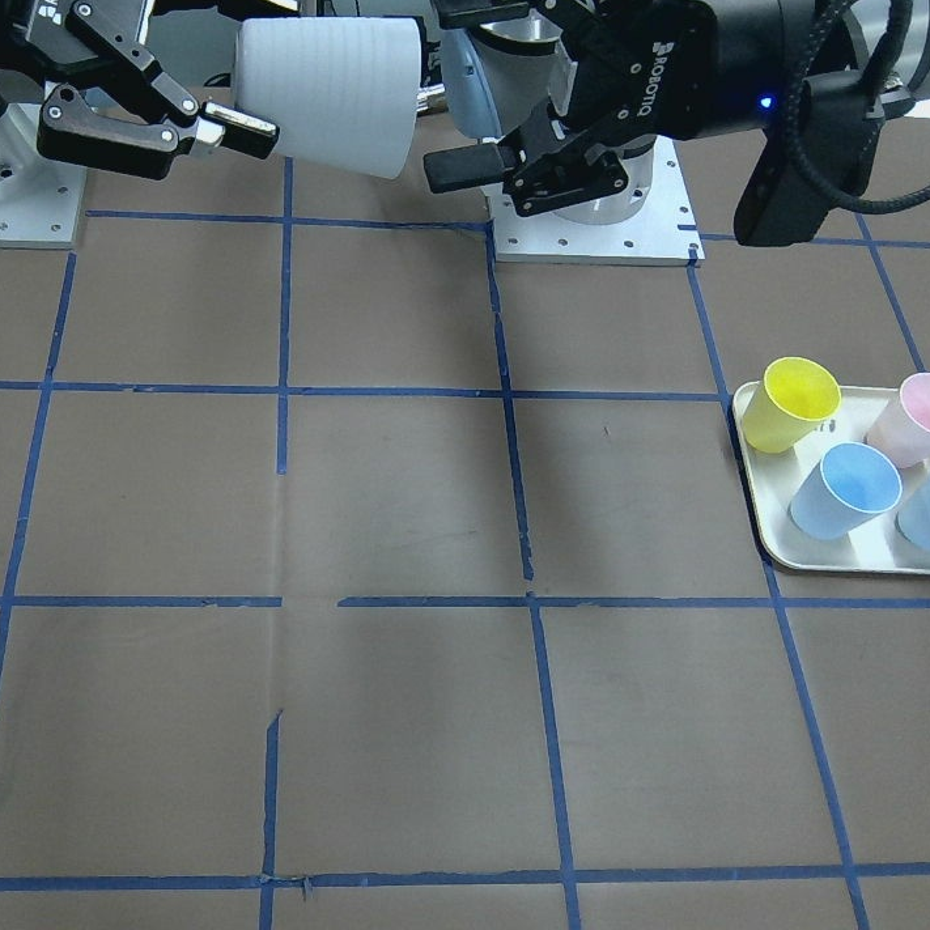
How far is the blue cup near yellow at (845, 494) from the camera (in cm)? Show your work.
Actual size ~ 9.9 cm
Opposite edges: (811, 535), (879, 454)
Apparent size = sqrt((879 - 811)**2 + (535 - 454)**2) = 106 px
Focal length ~ 910 px
Depth = focal length * actual size / apparent size = 910 * 9.9 / 106 = 85.0 cm
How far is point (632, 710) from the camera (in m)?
0.819
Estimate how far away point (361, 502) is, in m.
0.907
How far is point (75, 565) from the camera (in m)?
0.863
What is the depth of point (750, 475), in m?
0.938
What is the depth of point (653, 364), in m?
1.011
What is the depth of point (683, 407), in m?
0.985
